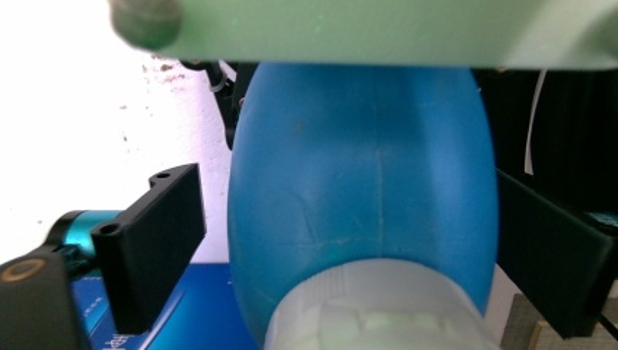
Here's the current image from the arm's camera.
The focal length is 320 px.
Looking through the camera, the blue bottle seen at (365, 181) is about 5.9 cm away.
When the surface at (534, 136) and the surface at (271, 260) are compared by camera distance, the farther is the surface at (534, 136).
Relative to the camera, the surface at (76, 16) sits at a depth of 28.3 cm.
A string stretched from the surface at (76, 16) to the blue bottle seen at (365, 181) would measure 34.6 cm.
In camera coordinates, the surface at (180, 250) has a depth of 9.2 cm.
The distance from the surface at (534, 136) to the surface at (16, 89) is 54.6 cm.
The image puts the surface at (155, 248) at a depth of 7.9 cm.
